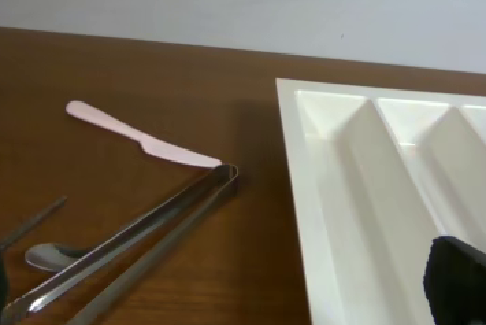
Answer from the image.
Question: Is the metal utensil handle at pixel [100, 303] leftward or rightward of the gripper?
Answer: Left

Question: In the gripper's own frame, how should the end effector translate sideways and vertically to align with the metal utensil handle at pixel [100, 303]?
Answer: Left: 71 mm / down: 151 mm

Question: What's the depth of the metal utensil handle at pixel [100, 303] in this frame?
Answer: 265 mm

